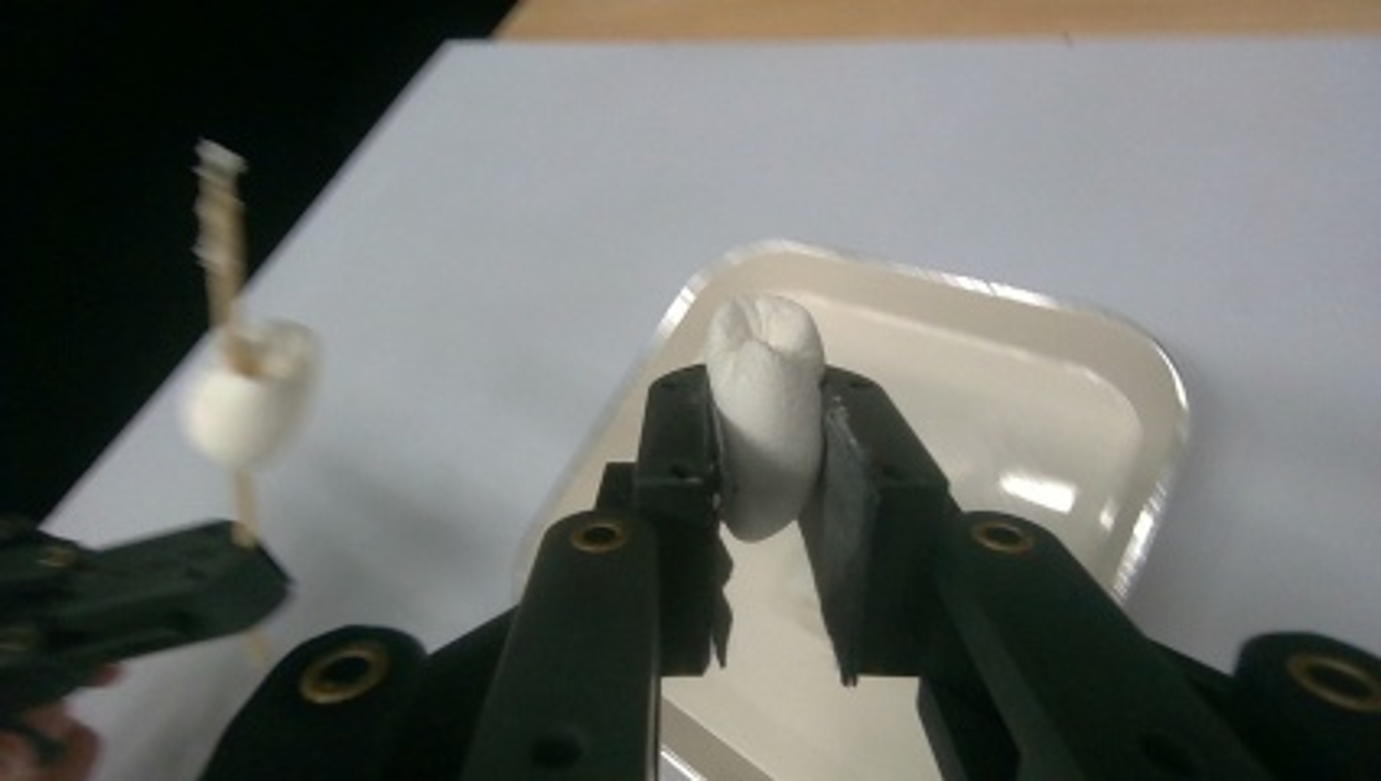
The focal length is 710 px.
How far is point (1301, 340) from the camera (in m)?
0.175
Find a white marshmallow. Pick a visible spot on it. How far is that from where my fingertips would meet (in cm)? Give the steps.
Where the fingertips would meet: pixel (745, 431), depth ≈ 11.2 cm
White marshmallow: pixel (763, 353), depth ≈ 9.6 cm
Ahead = object depth - fingertip depth = 9.6 - 11.2 = -1.6 cm
Right of the fingertips ≈ 0.1 cm
Down from the fingertips ≈ -1.2 cm
Total distance = √(ahead² + right² + down²) = √((-1.6)² + 0.1² + (-1.2)²) = 2.0 cm
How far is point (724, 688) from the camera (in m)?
0.192
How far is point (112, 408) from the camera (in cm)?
63.2
